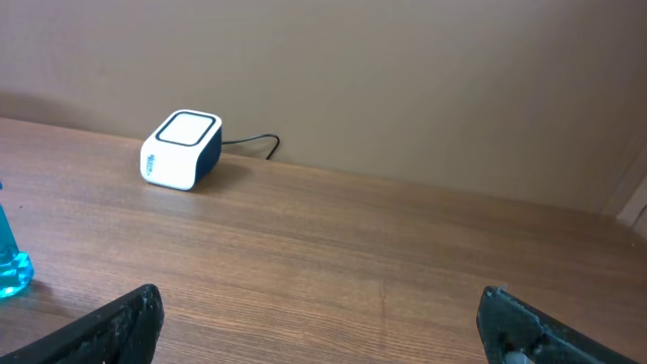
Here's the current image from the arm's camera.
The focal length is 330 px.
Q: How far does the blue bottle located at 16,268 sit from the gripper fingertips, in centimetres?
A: 32.8
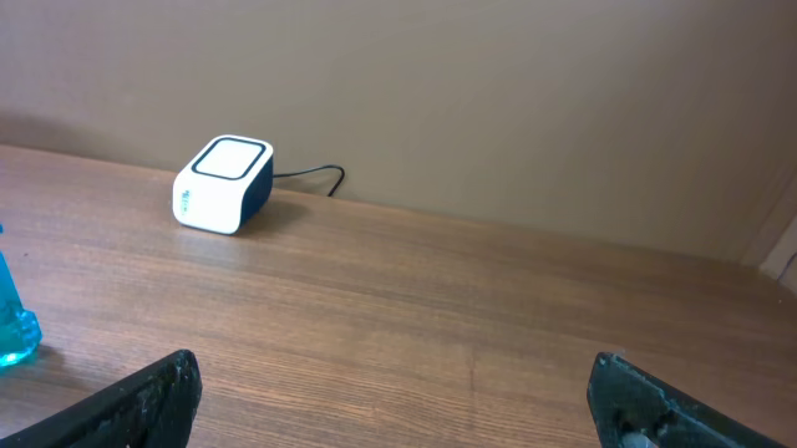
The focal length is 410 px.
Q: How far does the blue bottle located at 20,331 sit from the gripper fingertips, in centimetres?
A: 32.7
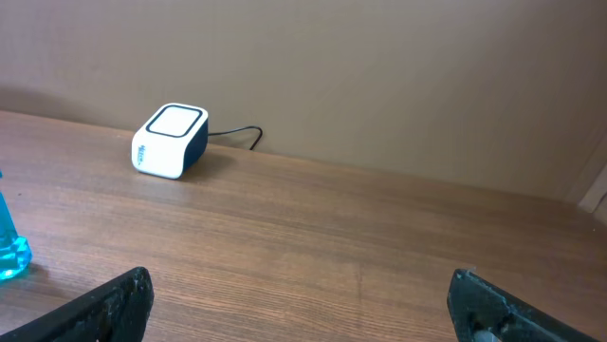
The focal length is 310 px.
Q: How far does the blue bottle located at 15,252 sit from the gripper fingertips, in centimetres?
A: 32.8
